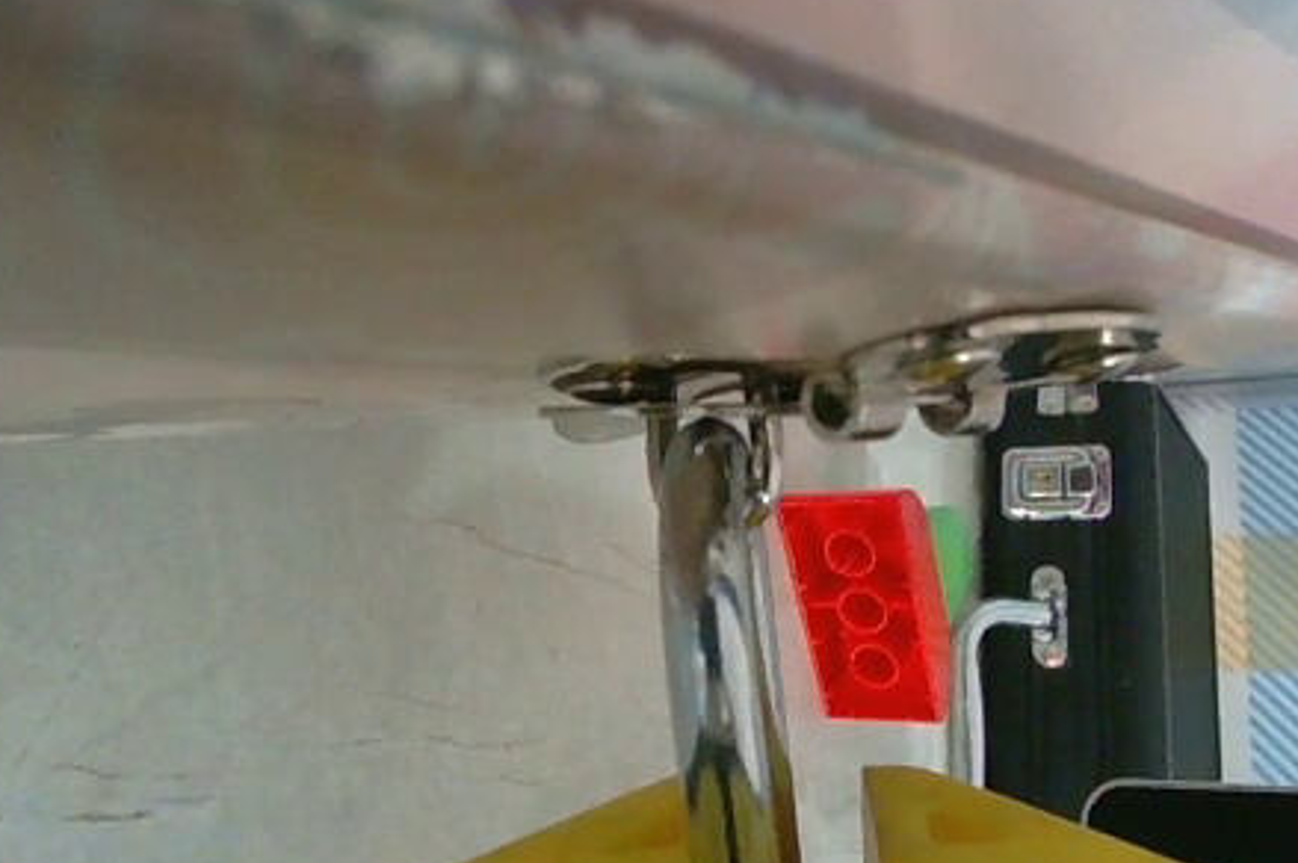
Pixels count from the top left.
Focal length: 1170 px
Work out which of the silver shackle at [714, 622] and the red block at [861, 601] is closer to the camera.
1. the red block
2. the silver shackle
2
